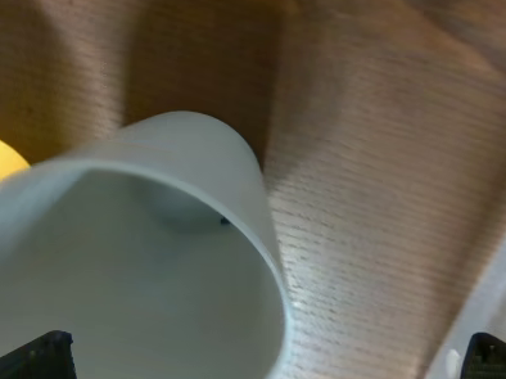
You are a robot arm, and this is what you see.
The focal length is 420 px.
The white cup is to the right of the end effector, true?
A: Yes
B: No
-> B
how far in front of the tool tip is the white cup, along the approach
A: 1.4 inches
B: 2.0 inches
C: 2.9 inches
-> B
